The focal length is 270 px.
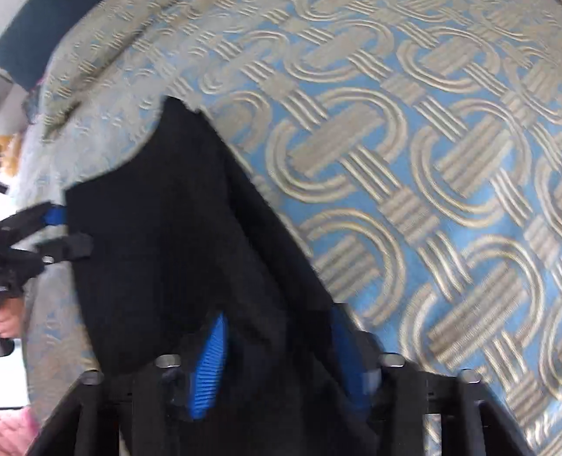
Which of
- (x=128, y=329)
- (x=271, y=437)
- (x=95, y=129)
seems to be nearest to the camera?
(x=271, y=437)

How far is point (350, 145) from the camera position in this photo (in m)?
0.159

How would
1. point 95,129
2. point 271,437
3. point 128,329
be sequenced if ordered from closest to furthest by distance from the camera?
point 271,437 → point 128,329 → point 95,129

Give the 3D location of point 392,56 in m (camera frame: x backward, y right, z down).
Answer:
(-0.166, 0.087, -0.135)

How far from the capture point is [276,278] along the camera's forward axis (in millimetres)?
147

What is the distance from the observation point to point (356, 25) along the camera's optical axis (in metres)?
0.183

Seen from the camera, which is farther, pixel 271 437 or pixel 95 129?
pixel 95 129

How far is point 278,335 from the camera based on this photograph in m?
0.136

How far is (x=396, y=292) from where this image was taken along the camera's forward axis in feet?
0.439

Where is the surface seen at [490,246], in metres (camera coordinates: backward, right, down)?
(-0.123, 0.123, 0.010)

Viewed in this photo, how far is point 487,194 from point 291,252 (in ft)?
0.421

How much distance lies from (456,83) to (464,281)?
0.141m

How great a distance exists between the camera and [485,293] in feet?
0.382

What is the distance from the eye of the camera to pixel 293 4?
0.712ft

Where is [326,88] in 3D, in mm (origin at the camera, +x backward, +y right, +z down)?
(-174, 33, -101)

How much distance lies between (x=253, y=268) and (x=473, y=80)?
212mm

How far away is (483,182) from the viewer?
0.131 m

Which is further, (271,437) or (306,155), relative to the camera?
(306,155)

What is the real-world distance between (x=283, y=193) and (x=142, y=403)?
0.134 metres

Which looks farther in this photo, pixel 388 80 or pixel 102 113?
pixel 102 113

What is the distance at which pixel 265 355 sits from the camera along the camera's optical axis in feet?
0.439

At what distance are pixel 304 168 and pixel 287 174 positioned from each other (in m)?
0.012

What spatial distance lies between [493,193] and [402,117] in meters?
0.078
